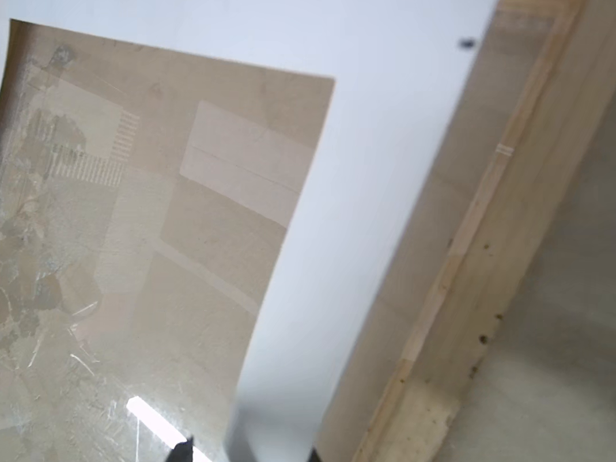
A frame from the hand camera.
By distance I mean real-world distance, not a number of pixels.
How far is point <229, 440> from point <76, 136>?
190 mm

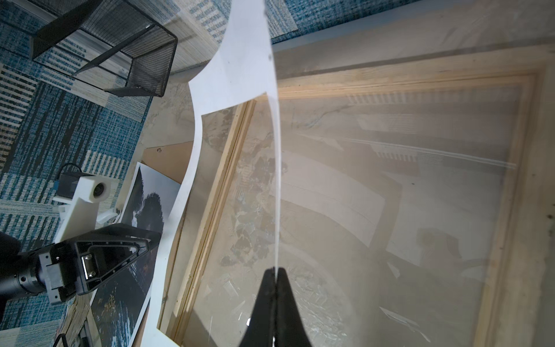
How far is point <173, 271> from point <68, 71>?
656 mm

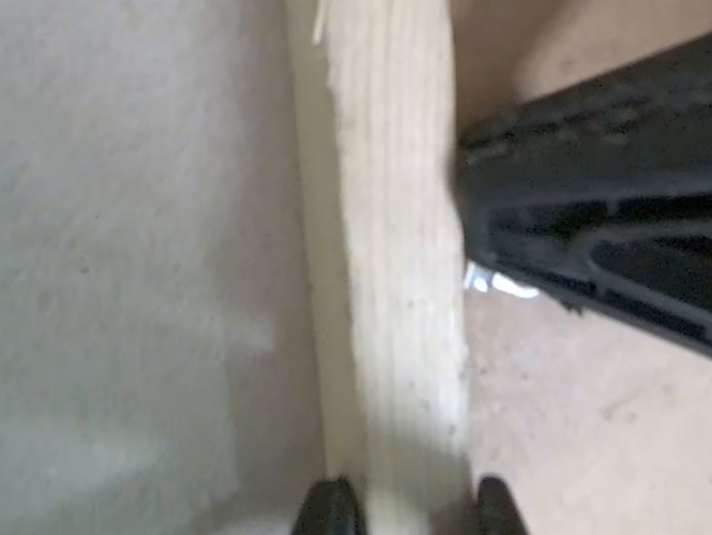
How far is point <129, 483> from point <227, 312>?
24 mm

